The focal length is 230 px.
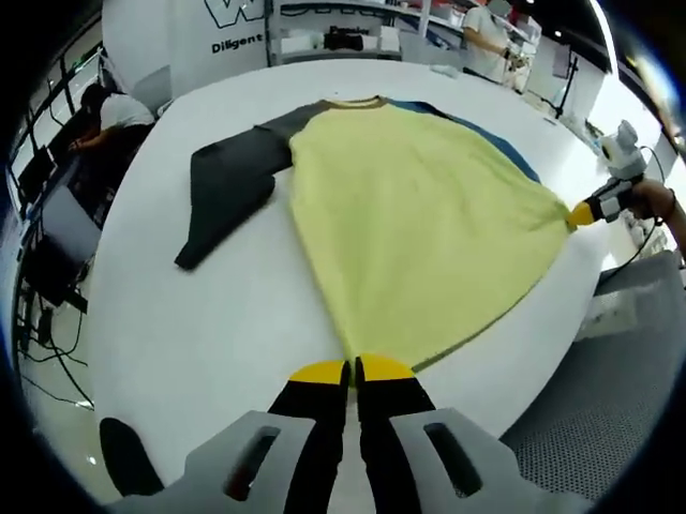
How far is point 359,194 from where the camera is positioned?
207 mm

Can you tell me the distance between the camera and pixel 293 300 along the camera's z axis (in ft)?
0.522

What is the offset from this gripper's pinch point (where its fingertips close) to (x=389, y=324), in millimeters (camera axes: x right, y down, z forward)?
(30, -5, 22)

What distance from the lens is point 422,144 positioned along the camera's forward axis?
0.275m

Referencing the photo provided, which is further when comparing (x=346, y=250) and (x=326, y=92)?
(x=326, y=92)

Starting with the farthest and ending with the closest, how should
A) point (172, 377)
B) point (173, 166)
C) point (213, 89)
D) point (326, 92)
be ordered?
point (213, 89)
point (326, 92)
point (173, 166)
point (172, 377)

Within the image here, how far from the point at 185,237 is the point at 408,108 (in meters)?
0.420

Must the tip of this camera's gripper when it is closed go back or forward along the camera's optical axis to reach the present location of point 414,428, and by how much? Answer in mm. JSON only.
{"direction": "back", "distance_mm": 73}

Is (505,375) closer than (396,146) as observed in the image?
Yes

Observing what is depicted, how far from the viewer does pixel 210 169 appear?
0.220 meters

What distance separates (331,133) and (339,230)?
0.579ft

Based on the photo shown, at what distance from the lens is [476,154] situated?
274 mm

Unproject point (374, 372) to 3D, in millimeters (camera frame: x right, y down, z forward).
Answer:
(12, 50, 91)

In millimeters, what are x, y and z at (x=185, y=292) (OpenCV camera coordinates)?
(-137, 30, 155)

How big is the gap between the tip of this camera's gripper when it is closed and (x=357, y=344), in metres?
0.018

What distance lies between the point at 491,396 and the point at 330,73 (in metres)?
0.817

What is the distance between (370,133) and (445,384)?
305 mm

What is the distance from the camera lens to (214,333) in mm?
140

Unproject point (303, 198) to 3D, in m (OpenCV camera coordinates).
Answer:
(-0.040, -0.053, 0.200)

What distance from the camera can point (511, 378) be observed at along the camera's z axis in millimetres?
126

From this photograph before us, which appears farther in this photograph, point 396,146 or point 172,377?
point 396,146

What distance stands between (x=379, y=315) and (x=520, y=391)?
13.9 centimetres

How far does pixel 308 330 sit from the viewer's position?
0.485 ft

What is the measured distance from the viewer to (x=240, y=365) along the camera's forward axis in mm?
130

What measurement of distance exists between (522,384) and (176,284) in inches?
12.07

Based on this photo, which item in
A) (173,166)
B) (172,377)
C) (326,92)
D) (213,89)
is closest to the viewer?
(172,377)

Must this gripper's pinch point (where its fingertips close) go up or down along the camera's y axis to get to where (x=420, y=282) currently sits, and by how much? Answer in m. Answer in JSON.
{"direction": "up", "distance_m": 0.032}
